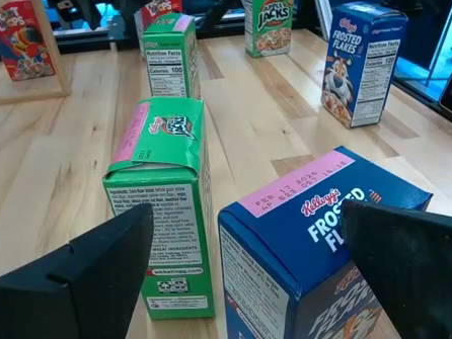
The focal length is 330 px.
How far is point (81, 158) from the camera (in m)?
0.37
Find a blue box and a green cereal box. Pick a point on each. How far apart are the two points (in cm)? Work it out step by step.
Blue box: at (368, 26), depth ≈ 32.3 cm
Green cereal box: at (269, 3), depth ≈ 55.5 cm
Gap across the image ≈ 14.6 cm
Depth gap = 55.5 - 32.3 = 23.2 cm
Distance = √(gap across the image² + depth gap²) = √(14.6² + 23.2²) = 27.4 cm
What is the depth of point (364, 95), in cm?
36.6
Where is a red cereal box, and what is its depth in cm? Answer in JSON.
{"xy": [12, 23], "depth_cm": 51.1}
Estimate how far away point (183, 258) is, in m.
0.18
